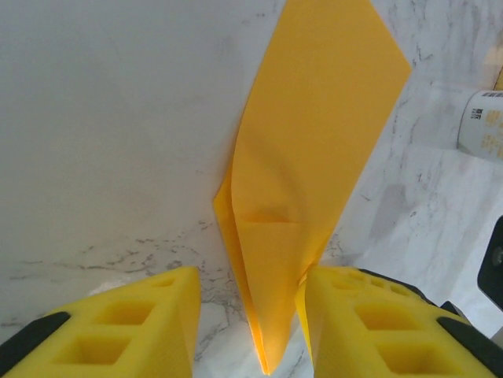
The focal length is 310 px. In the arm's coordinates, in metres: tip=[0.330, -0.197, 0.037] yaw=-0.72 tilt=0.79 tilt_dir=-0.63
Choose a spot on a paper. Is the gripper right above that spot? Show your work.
Paper: pixel (314, 142)
Spot straight below the gripper: (202, 246)
Offset right in the image ≈ 0.062 m
Offset up in the image ≈ 0.026 m
Image right, in the arm's axes = (cos(yaw), sin(yaw)) = (cos(-0.72), sin(-0.72)) = (0.752, -0.659)
Image up, in the arm's axes = (-sin(yaw), cos(yaw)) = (0.659, 0.752)
Move = offset right · image right + offset up · image up = 0.062 · (0.752, -0.659) + 0.026 · (0.659, 0.752) = (0.064, -0.021) m
Target = tip + move = (0.330, -0.197) + (0.064, -0.021) = (0.394, -0.218) m
Length of the move = √(0.064² + (-0.021)²) = 0.067 m
Lined up (within 0.02 m)? 0.067 ≥ 0.02, so no
